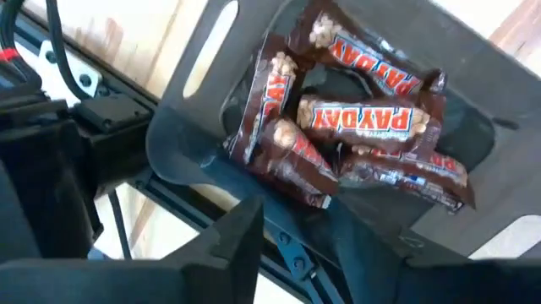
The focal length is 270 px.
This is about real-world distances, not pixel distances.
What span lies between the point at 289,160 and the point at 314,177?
0.058ft

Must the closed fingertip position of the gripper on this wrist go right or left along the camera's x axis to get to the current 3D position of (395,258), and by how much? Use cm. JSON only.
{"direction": "right", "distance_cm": 1.7}

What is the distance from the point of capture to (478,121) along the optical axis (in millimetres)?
185

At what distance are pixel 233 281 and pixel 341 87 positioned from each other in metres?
0.152

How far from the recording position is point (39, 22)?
0.717ft

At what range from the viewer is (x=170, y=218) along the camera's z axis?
265mm

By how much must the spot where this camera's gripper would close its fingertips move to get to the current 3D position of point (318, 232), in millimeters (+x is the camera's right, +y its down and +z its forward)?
(20, 33, 74)

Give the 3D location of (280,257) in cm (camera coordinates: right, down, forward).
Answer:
(0.6, 9.0, 23.8)

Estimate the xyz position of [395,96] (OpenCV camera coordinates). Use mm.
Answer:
(67, -32, 150)

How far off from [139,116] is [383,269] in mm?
185

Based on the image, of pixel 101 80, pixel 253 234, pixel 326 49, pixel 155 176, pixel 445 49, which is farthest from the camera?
pixel 155 176

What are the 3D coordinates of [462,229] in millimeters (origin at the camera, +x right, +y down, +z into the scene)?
(149, 59, 213)

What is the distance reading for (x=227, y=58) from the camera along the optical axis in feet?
0.673

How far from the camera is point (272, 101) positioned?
169 mm

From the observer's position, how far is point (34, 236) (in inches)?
4.05

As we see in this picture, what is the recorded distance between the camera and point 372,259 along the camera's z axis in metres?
0.071

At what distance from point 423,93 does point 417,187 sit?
0.172 feet

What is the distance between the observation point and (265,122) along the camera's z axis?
17.1 cm

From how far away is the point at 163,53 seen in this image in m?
0.213

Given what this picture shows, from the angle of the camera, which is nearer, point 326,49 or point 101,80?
point 326,49

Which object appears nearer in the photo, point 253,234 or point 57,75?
point 253,234

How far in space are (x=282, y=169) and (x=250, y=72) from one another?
8.1cm

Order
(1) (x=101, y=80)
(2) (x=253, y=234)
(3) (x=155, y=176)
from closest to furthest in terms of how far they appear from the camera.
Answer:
(2) (x=253, y=234) < (1) (x=101, y=80) < (3) (x=155, y=176)

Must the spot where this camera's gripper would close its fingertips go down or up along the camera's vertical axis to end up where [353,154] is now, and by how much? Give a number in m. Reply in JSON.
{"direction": "up", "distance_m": 0.019}

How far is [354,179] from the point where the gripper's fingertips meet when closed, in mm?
63

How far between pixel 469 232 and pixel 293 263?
14.6 centimetres

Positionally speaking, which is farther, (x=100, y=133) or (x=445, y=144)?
(x=445, y=144)
